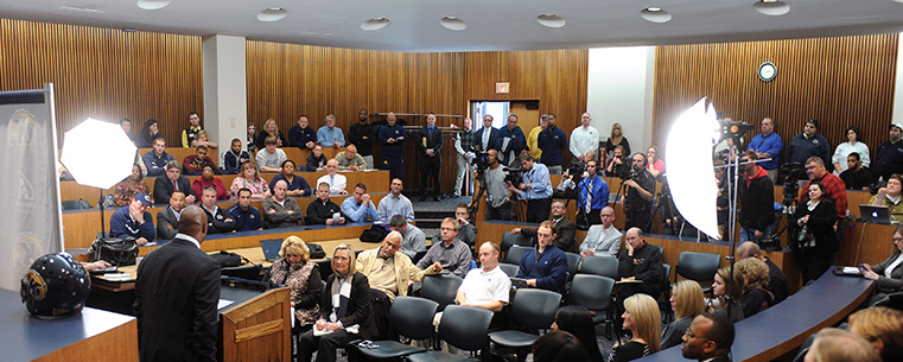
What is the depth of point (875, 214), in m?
7.121
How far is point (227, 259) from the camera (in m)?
6.219
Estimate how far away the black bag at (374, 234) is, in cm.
795.5
